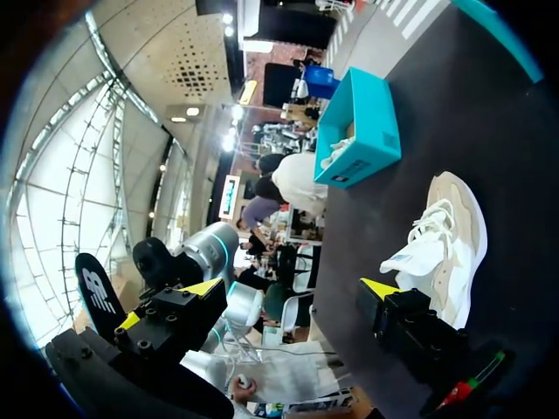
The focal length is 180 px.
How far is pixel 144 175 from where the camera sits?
433.4 centimetres

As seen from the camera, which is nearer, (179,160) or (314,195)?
(314,195)

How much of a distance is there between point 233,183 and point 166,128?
11.476 ft

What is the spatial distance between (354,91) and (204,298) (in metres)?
0.526

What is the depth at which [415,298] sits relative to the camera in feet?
0.227

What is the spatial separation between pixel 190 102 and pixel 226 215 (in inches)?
184.36

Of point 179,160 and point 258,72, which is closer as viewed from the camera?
point 258,72

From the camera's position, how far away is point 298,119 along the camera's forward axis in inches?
185.71

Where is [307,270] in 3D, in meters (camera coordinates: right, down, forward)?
(0.121, 0.441, 1.414)

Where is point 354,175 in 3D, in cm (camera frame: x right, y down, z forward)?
(20.5, -13.0, 57.1)

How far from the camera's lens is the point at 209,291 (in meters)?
0.087

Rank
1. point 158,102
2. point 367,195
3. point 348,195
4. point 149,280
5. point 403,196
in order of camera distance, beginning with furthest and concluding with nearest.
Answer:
point 158,102
point 348,195
point 367,195
point 403,196
point 149,280

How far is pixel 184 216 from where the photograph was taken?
6254 mm

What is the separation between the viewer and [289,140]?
4345mm

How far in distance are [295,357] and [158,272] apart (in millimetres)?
915

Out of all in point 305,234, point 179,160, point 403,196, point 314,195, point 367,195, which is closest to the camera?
point 403,196

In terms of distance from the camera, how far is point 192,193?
633.2 cm

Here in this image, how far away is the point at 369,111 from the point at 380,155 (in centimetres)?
12.1

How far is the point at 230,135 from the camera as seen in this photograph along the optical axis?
6000mm

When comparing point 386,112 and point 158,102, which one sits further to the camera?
point 158,102

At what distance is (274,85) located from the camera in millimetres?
4847

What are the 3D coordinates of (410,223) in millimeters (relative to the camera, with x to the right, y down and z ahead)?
(263, 19, 348)

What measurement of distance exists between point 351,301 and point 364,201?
336 millimetres
